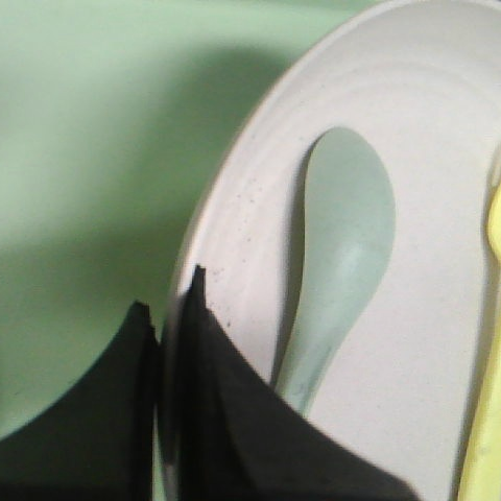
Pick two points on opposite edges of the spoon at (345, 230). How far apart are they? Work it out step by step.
Actual span ≈ 8.8 cm
Endpoints: (324, 372), (360, 137)
Span in the image = √((360 - 324)² + (372 - 137)²) = 238 px
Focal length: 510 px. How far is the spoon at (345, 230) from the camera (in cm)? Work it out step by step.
Depth = focal length × actual span / span in the image = 510 × 8.8 / 238 = 18.9 cm
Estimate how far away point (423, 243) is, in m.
0.208
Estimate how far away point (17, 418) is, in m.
0.175
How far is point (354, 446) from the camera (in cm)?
19.6
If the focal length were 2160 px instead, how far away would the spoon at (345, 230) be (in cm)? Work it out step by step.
Depth = focal length × actual span / span in the image = 2160 × 8.8 / 238 = 79.9 cm
